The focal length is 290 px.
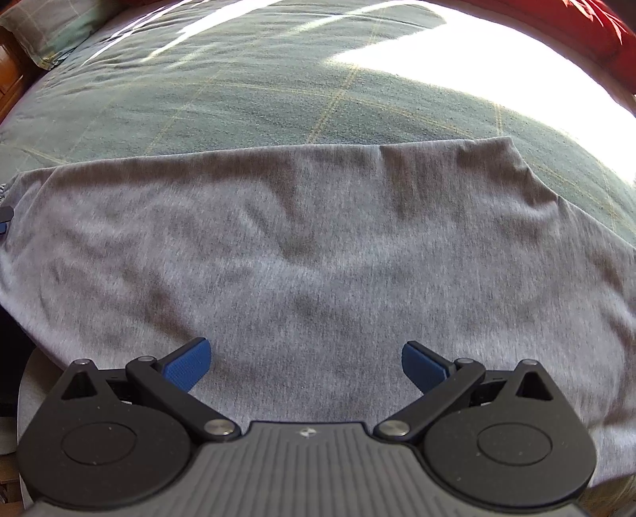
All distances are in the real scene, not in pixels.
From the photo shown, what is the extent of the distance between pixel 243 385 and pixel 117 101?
15.91 inches

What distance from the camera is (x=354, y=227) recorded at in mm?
198

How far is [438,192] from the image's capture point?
198 mm

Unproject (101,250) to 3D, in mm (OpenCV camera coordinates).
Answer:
(-175, -20, 207)

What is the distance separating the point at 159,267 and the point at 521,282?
259mm

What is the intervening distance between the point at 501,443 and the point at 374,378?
122 millimetres

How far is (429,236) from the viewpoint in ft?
0.623

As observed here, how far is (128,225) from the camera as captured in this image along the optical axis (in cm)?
21.5

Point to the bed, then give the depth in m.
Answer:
(278, 92), 0.259 m

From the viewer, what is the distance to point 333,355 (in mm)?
172

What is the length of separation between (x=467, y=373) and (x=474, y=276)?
0.394 feet

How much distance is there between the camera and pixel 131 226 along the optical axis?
21.3 cm

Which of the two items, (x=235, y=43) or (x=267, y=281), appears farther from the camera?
(x=235, y=43)

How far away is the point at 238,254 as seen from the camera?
7.77 inches

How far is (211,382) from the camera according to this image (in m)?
0.171

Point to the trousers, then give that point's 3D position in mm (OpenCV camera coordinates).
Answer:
(318, 247), at (7, -18, 195)

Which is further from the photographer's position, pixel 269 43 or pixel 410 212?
pixel 269 43

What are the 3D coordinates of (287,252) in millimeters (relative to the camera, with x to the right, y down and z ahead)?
(-13, -15, 198)

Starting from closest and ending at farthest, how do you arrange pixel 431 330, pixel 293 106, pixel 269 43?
pixel 431 330, pixel 293 106, pixel 269 43
